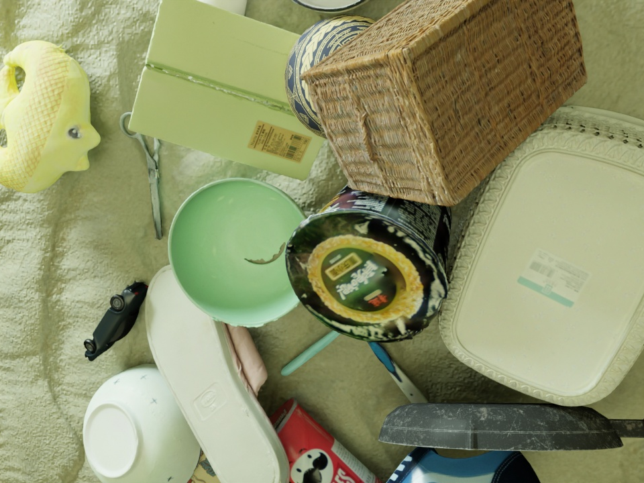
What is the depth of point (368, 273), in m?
0.486
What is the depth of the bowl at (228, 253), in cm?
62.9
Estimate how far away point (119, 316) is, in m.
0.700
